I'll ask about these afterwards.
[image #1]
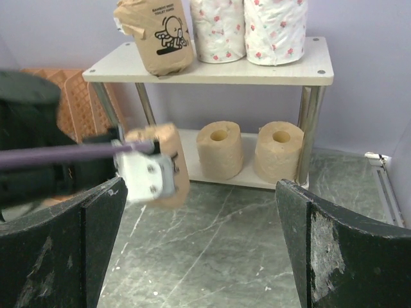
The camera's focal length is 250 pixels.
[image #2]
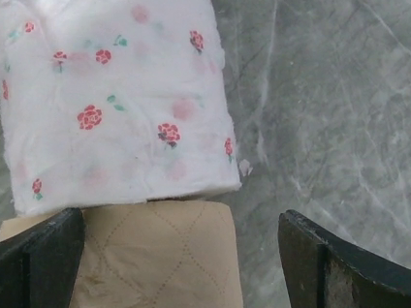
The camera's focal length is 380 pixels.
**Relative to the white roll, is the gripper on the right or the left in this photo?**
Right.

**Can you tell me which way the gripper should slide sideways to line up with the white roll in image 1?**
Right.

